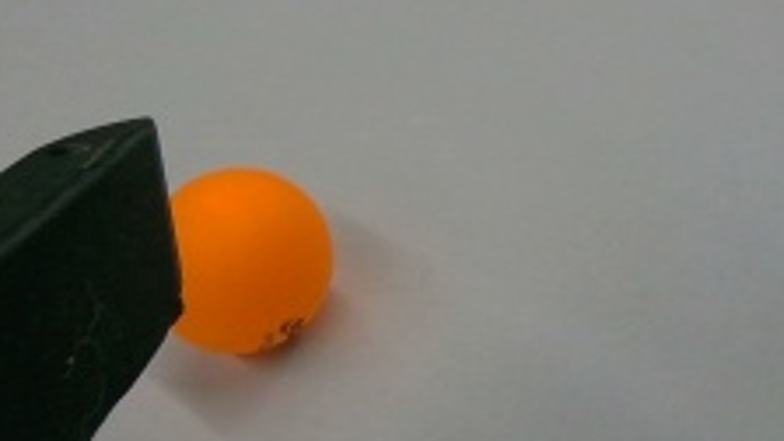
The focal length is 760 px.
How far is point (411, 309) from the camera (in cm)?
17.4
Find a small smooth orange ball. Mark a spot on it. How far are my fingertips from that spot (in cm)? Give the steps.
Where the fingertips would meet: at (555, 201), depth ≈ 11.2 cm
Small smooth orange ball: at (246, 218), depth ≈ 15.4 cm
Ahead = object depth - fingertip depth = 15.4 - 11.2 = 4.2 cm
Right of the fingertips ≈ -5.9 cm
Down from the fingertips ≈ 0.6 cm
Distance = √(ahead² + right² + down²) = √(4.2² + (-5.9)² + 0.6²) = 7.3 cm
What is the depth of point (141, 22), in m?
0.304
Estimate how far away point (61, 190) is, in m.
0.070
